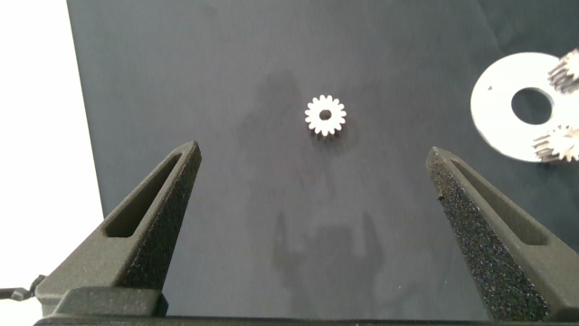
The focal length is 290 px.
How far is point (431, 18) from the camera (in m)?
0.41
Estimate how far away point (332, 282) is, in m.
0.36
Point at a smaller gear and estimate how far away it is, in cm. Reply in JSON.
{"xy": [324, 112], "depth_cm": 37.4}
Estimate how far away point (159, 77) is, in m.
0.44
